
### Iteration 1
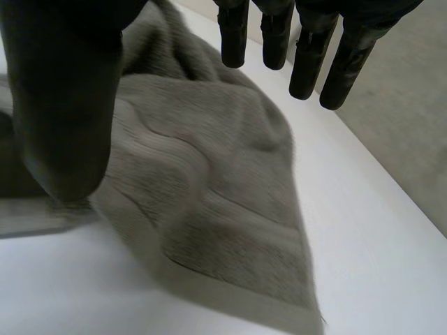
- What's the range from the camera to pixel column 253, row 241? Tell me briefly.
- Looks like 245 millimeters.

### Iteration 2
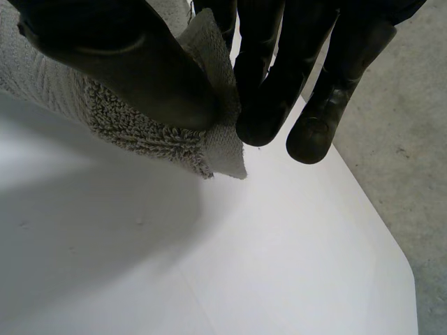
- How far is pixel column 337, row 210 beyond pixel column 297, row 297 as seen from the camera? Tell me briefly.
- Pixel column 337, row 210 sits 184 millimeters further back.
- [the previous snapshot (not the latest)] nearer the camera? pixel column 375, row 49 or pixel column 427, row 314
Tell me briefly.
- Pixel column 427, row 314, I think.
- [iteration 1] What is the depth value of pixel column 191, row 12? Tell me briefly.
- Close to 764 millimeters.

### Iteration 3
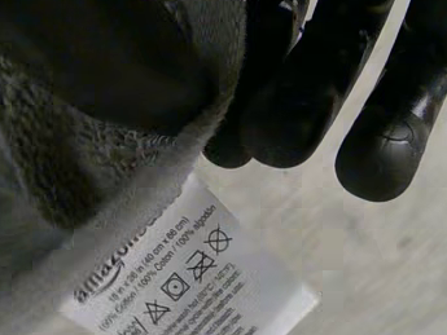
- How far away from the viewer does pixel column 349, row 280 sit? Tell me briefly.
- Looks like 578 millimeters.
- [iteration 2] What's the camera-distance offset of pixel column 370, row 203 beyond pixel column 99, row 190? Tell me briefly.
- 433 millimeters behind.
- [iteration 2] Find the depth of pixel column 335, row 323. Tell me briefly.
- 272 millimeters.
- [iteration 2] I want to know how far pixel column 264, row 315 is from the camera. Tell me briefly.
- I'd say 210 millimeters.
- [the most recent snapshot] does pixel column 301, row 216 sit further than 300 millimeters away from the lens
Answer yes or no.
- yes
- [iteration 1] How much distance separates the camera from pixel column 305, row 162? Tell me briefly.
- 431 millimeters from the camera.
